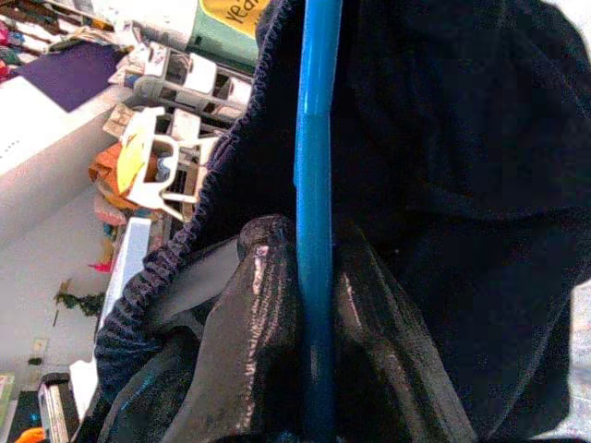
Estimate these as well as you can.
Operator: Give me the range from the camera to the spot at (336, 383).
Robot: 6.3 cm.
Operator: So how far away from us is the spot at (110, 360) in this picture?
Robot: 11.1 cm.
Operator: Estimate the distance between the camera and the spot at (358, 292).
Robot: 6.4 cm.
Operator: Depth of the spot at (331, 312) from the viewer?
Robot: 6.7 cm.
